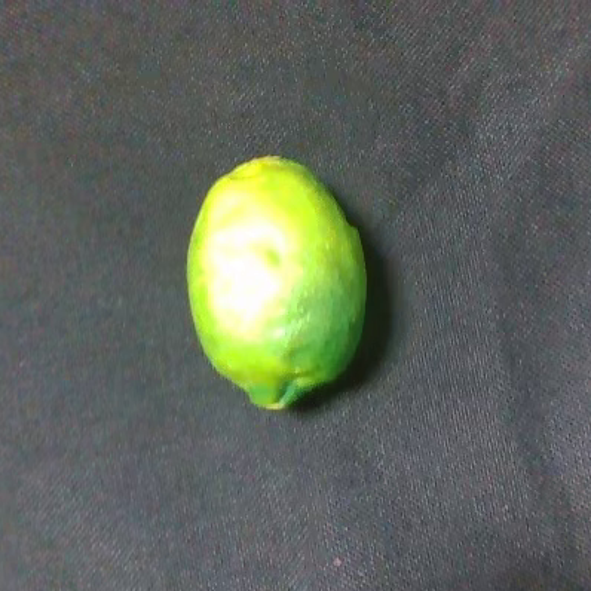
Measure the lime at (276, 284) for me, longest side. Tell me briefly.
Answer: A ruler laid along the lime at (276, 284) would read about 8.9 cm.
What's the camera's distance to the lime at (276, 284)? Tell me briefly.
Answer: From where the picture was taken, the lime at (276, 284) is about 29.4 cm away.
Estimate the lime at (276, 284)'s real width, not how big it looks in the image. Tell me briefly.
Answer: The real width of the lime at (276, 284) is roughly 6.1 cm.
